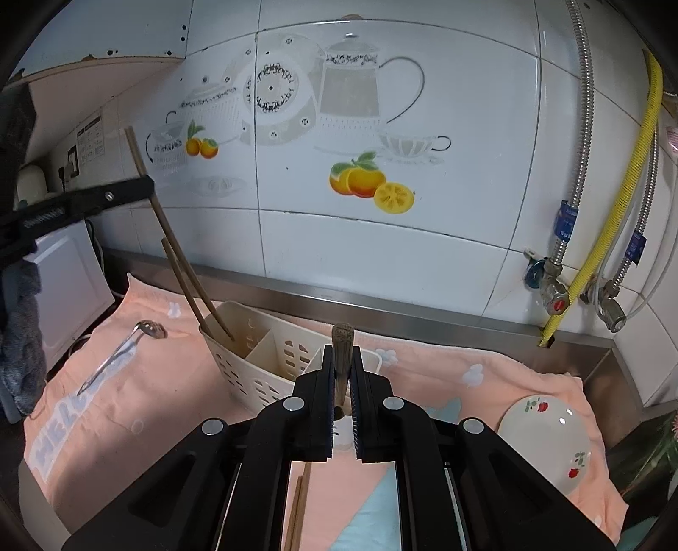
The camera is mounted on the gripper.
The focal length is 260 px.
<question>Find out if the spot at pixel x=319, y=119 is farther than 100 millimetres from the camera</question>
<answer>yes</answer>
<question>Find out if the spot at pixel x=451, y=440 is farther than 30 millimetres from the camera</question>
<answer>yes</answer>
<question>Find out if the spot at pixel x=151, y=247 is farther than 200 millimetres from the camera</question>
<answer>yes</answer>
<question>Find out if the spot at pixel x=232, y=86 is farther than 100 millimetres from the camera</question>
<answer>yes</answer>
<question>Find out if the spot at pixel x=284, y=313 is farther than 900 millimetres from the camera</question>
<answer>no</answer>
<question>Find out if the spot at pixel x=523, y=371 is farther than 450 millimetres from the camera</question>
<answer>no</answer>
<question>What's the camera's distance to the spot at pixel x=223, y=446? I need it in millimeters.</question>
<answer>55</answer>
<question>How distant is the spot at pixel x=223, y=446 from the spot at pixel x=319, y=119? I need it in millimeters.</question>
<answer>299</answer>
